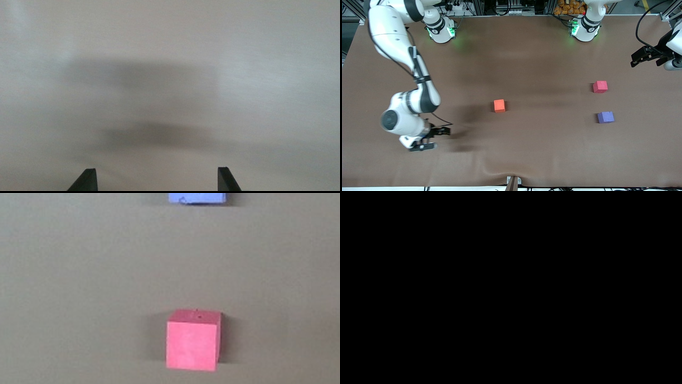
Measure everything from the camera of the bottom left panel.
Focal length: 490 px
Prompt: Can I get the width of the pinkish-red cube at (192,340)?
(a) 67 mm
(b) 108 mm
(c) 175 mm
Response: a

